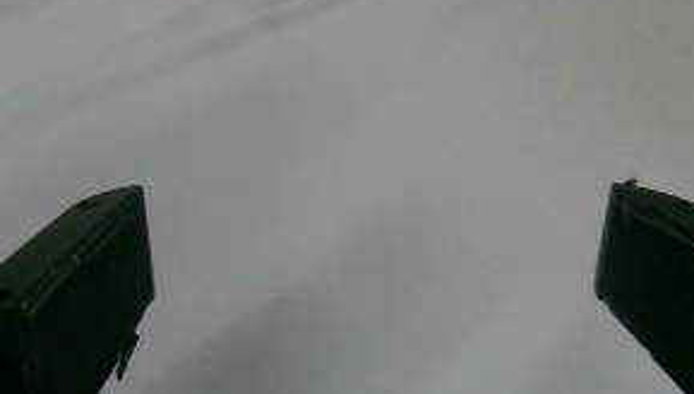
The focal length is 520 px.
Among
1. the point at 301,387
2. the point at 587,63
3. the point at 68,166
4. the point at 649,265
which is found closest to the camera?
the point at 649,265

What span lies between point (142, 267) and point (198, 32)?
0.143m

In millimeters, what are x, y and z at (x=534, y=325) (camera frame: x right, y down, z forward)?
(55, 38, 159)

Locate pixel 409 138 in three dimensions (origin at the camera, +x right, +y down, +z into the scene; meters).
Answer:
(0.023, -0.022, 0.193)

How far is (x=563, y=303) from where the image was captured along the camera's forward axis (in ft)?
0.540

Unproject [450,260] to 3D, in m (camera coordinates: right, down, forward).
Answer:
(0.032, 0.020, 0.167)

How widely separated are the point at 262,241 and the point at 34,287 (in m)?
0.097

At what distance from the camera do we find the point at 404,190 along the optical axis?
17.9 centimetres

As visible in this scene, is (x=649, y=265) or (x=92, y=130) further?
(x=92, y=130)

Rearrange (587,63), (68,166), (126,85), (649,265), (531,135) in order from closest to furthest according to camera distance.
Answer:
(649,265) < (68,166) < (126,85) < (531,135) < (587,63)

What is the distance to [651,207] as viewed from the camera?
3.32 inches

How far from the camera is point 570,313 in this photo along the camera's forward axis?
0.536 feet

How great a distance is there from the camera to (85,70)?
0.609 ft

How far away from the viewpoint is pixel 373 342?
14.7 centimetres

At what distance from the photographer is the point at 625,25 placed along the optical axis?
0.261m

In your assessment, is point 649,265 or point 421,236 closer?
point 649,265

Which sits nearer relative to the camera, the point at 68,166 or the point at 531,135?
the point at 68,166

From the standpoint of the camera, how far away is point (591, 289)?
169mm

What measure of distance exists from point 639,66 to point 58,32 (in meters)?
0.251

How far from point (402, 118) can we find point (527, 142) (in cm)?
4.9

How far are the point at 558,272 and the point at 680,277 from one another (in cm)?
9.6

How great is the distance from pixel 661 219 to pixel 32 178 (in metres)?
0.165

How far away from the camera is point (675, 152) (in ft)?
0.699
